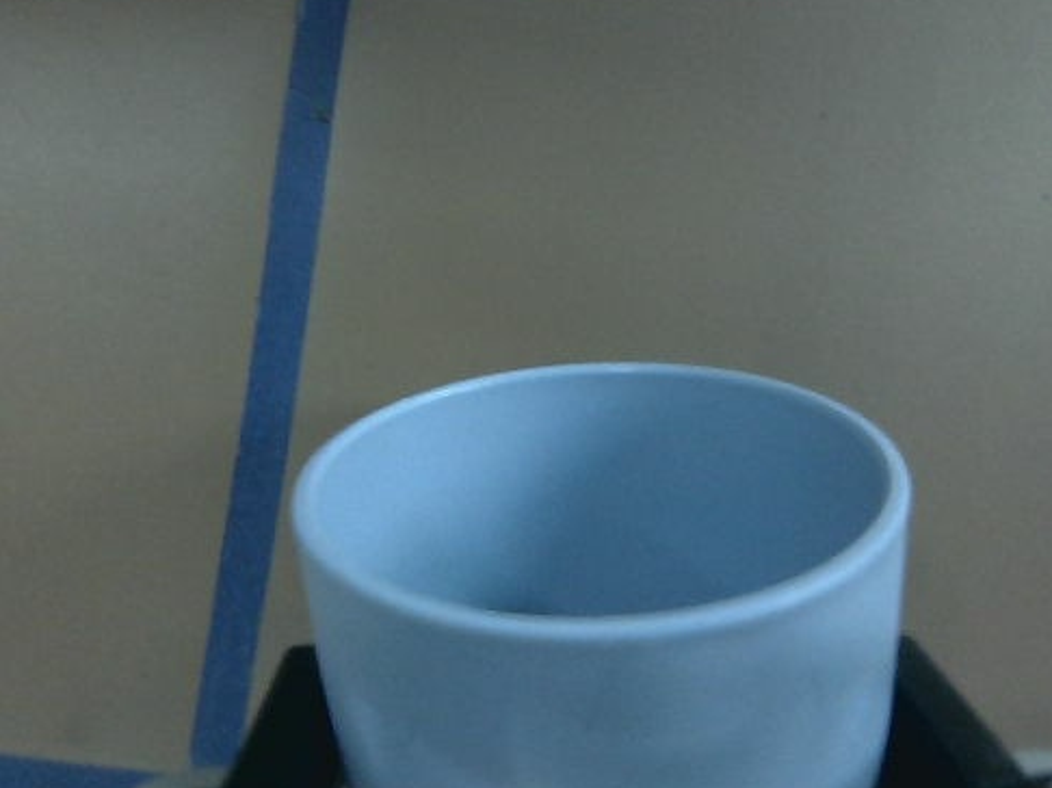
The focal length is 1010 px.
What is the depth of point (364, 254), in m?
0.20
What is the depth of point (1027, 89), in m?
0.21
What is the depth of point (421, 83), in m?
0.20
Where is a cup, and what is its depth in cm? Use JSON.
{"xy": [607, 585], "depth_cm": 17.1}
